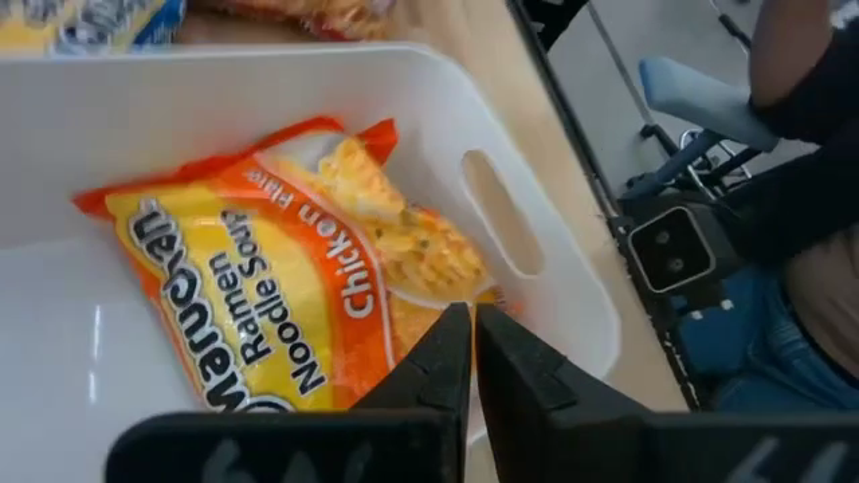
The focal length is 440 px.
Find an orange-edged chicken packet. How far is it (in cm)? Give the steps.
Position in the image: (302, 274)
Edges: (166, 331), (393, 185)
Apparent size = √((393 - 166)² + (331 - 185)²) = 270 px
Real size ≈ 8.8 cm
Depth = focal length · real size / apparent size = 440 · 8.8 / 270 = 14.3 cm
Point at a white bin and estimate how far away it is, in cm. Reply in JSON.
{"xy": [109, 118], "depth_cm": 12.9}
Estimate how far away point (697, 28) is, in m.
2.663
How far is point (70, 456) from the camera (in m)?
0.131
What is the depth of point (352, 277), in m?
0.141
